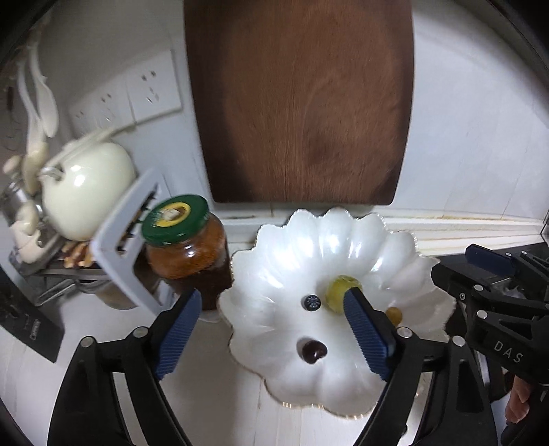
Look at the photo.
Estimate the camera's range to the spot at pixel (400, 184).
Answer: 0.289 m.
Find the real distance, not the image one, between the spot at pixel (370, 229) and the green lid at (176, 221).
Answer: 0.273 m.
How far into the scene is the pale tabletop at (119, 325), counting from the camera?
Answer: 0.257 m.
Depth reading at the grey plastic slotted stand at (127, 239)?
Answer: 0.208 m.
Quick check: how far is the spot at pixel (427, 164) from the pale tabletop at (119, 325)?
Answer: 0.565 m.
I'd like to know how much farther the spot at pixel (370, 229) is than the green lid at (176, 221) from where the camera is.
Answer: 0.102 m.
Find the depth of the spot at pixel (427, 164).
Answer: 0.257 m.
